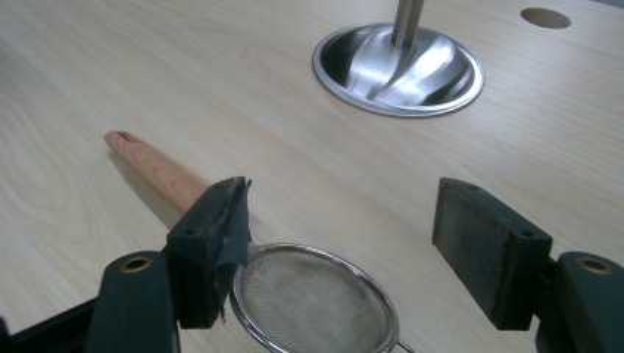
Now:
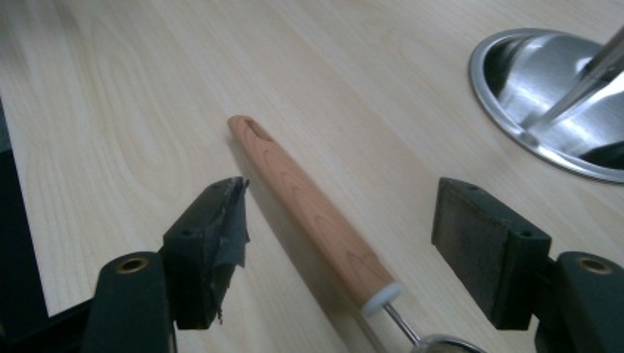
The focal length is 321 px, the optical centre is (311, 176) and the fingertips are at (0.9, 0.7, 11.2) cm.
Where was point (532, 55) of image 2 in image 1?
[366, 43]
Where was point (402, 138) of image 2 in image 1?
[259, 122]
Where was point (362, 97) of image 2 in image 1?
[226, 100]
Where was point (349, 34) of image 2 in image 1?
[212, 56]
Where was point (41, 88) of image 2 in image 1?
out of view
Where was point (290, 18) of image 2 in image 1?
[161, 53]
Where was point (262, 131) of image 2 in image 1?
[133, 138]
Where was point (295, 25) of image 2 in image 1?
[165, 58]
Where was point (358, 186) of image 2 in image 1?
[224, 163]
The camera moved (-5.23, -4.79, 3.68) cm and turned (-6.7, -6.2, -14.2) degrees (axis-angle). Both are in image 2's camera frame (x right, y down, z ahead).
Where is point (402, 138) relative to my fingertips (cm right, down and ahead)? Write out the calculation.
Same point in image 1: (259, 122)
Lens distortion: small
Corrected for the turn = (259, 122) rotated by (6.7, 6.2, 14.2) degrees = (313, 76)
Disparity in x = 313 - 402 = -89 px
Pixels from centre = 313 - 311 = 2 px
Depth = (focal length * move right - pixels from centre * move ahead) / disparity = (321 * (-5.23) - 2 * 3.68) / (-89) = (-1678.83 - 7.36) / (-89) = -1686.19 / (-89) = 18.9 cm
Right of the camera = (x - centre x) * depth / focal length = (402 - 311) * 18.9 / 321 = 5.4 cm
Down from the camera = (y - centre y) * depth / focal length = (138 - 176) * 18.9 / 321 = -2.2 cm
Offset = (right, down, depth) - fingertips = (5.4, -2.2, 18.9) - (0.9, 0.7, 11.2) = (4.5, -2.9, 7.7) cm
Is that point where the fingertips would close? no
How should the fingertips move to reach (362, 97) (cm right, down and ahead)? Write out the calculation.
Same point in image 1: (226, 100)
Lens distortion: small
Corrected for the turn = (226, 100) rotated by (6.7, 6.2, 14.2) degrees = (286, 46)
Disparity in x = 286 - 362 = -76 px
Pixels from centre = 286 - 311 = -25 px
Depth = (focal length * move right - pixels from centre * move ahead) / disparity = (321 * (-5.23) - (-25) * 3.68) / (-76) = (-1678.83 - (-92)) / (-76) = -1586.83 / (-76) = 20.9 cm
Right of the camera = (x - centre x) * depth / focal length = (362 - 311) * 20.9 / 321 = 3.3 cm
Down from the camera = (y - centre y) * depth / focal length = (97 - 176) * 20.9 / 321 = -5.1 cm
Offset = (right, down, depth) - fingertips = (3.3, -5.1, 20.9) - (0.9, 0.7, 11.2) = (2.4, -5.8, 9.7) cm
Is that point where the fingertips would close? no
